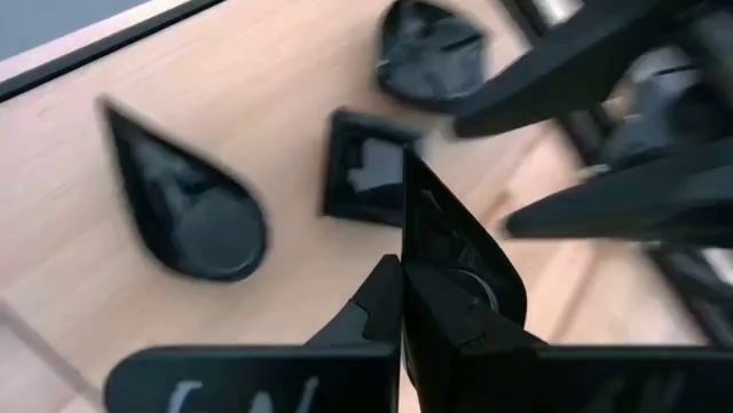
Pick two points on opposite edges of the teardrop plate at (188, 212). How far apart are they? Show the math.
Actual size ≈ 4.7 cm
Edges: (145, 243), (197, 156)
Size in the image = √((197 − 145)² + (243 − 156)²) = 101 px
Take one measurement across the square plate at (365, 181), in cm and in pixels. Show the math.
Actual size ≈ 6.4 cm
Edges: (359, 220), (376, 118)
Size in the image = √((376 − 359)² + (220 − 118)²) = 103 px
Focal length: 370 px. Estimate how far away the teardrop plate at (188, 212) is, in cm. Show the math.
Distance from the camera = focal length × actual size ÷ size in the image = 370 × 4.7 ÷ 101 = 17.2 cm
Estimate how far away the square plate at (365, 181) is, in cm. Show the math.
Distance from the camera = focal length × actual size ÷ size in the image = 370 × 6.4 ÷ 103 = 23.0 cm
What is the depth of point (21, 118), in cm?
17.1
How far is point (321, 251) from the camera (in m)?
0.224
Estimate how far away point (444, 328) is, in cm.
6.5
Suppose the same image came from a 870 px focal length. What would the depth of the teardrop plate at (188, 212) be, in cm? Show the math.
Distance from the camera = focal length × actual size ÷ size in the image = 870 × 4.7 ÷ 101 = 40.5 cm
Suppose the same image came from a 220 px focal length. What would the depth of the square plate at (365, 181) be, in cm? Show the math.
Distance from the camera = focal length × actual size ÷ size in the image = 220 × 6.4 ÷ 103 = 13.7 cm
